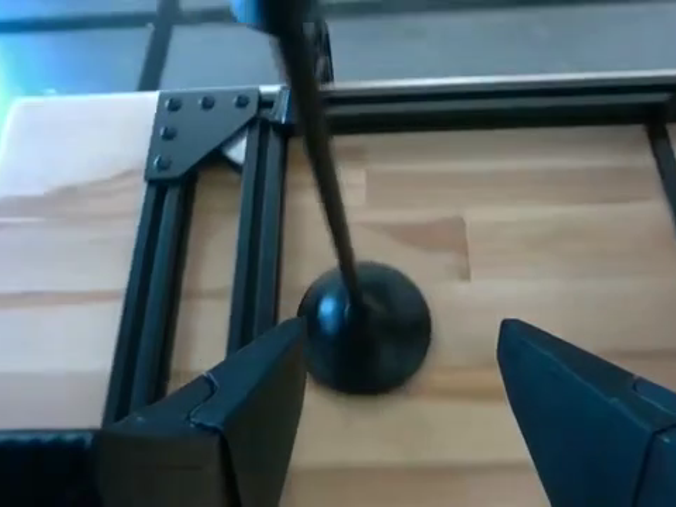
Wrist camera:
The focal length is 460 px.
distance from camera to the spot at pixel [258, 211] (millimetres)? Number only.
288
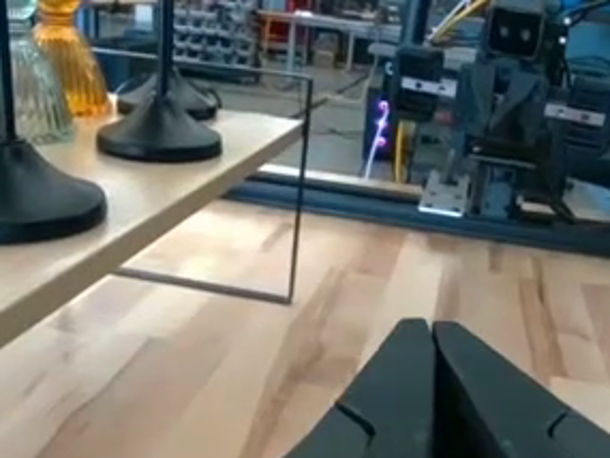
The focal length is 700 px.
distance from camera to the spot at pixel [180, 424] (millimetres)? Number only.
401
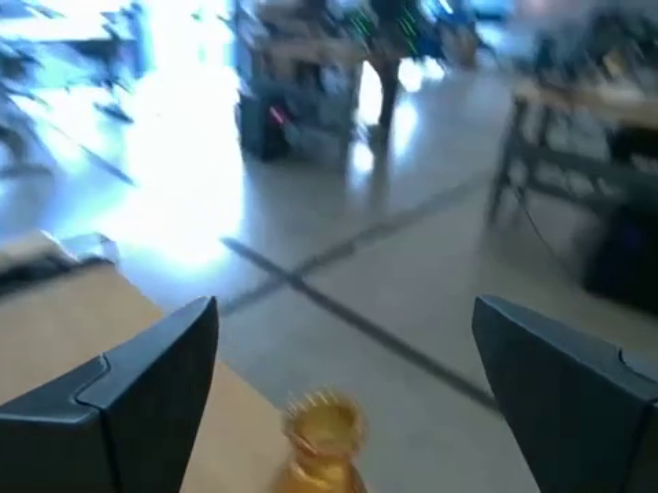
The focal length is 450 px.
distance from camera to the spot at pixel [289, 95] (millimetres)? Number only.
3390
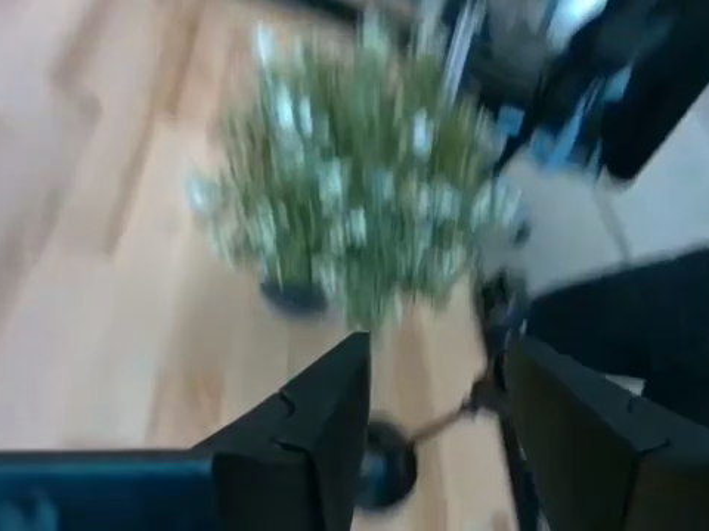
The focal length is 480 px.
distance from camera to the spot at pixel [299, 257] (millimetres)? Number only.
258
